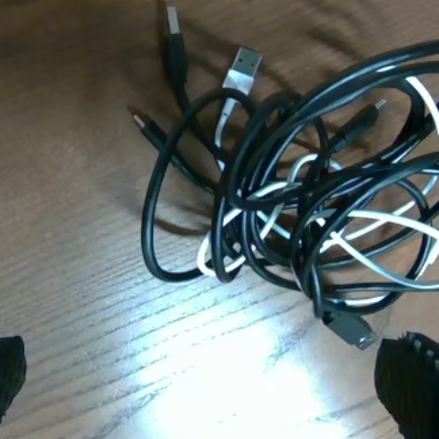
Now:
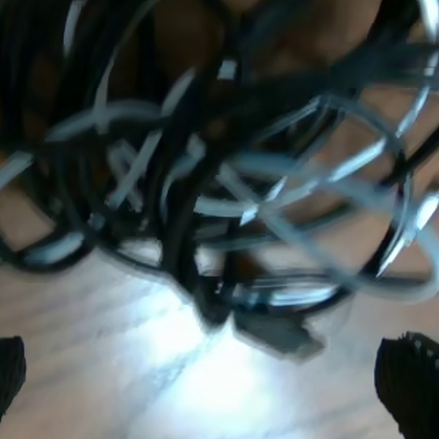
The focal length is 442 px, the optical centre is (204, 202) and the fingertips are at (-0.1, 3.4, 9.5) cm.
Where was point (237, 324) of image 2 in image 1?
[324, 321]
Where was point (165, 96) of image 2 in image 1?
[287, 180]
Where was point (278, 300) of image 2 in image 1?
[356, 299]
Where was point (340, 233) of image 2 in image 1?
[389, 257]
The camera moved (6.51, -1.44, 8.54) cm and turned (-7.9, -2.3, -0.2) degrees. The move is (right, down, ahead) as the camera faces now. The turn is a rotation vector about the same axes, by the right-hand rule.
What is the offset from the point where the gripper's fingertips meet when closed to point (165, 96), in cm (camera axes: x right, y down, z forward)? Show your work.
Match in image 1: (287, 180)
Lens distortion: small
Corrected for the turn = (287, 180) rotated by (7.9, 2.3, 0.2) degrees = (307, 118)
Shift in x = 307 - 165 = 142 px
Pixels from centre = 307 - 204 = 103 px
Depth = (focal length · move right - pixels from centre · move ahead) / shift = (442 · 6.51 - 103 · 8.54) / 142 = (2877.42 - 879.62) / 142 = 1997.8 / 142 = 14.1 cm
Right of the camera = (x - centre x) · depth / focal length = (165 - 204) · 14.1 / 442 = -1.2 cm
Down from the camera = (y - centre y) · depth / focal length = (96 - 202) · 14.1 / 442 = -3.4 cm
Offset = (right, down, depth) - fingertips = (-1.2, -3.4, 14.1) - (-0.1, 3.4, 9.5) = (-1.1, -6.8, 4.6) cm
Is that point where the fingertips would close? no
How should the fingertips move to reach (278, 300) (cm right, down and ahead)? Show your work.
Match in image 1: (356, 299)
Lens distortion: small
Corrected for the turn = (356, 299) rotated by (7.9, 2.3, 0.2) degrees = (373, 238)
Shift in x = 373 - 278 = 95 px
Pixels from centre = 373 - 204 = 169 px
Depth = (focal length · move right - pixels from centre · move ahead) / shift = (442 · 6.51 - 169 · 8.54) / 95 = (2877.42 - 1443.26) / 95 = 1434.16 / 95 = 15.1 cm
Right of the camera = (x - centre x) · depth / focal length = (278 - 204) · 15.1 / 442 = 2.5 cm
Down from the camera = (y - centre y) · depth / focal length = (300 - 202) · 15.1 / 442 = 3.3 cm
Offset = (right, down, depth) - fingertips = (2.5, 3.3, 15.1) - (-0.1, 3.4, 9.5) = (2.6, -0.1, 5.6) cm
Is that point where the fingertips would close? no
